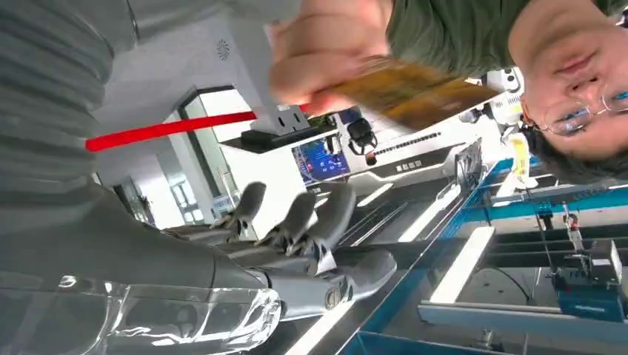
**How far does the point at (x=592, y=256) lie from the point of view of this shot? Round it. Write numbers in words.**
one hundred sixty-five centimetres

**Which sits further from the lens, the point at (x=495, y=307) or the point at (x=429, y=162)?**
the point at (x=429, y=162)

**how far the point at (x=495, y=307) from the point at (x=562, y=312)
Round it. Write numbers in words.**
forty-seven centimetres

**Which sits closer to the camera, the point at (x=562, y=312) or the point at (x=272, y=120), in this frame?**
the point at (x=272, y=120)

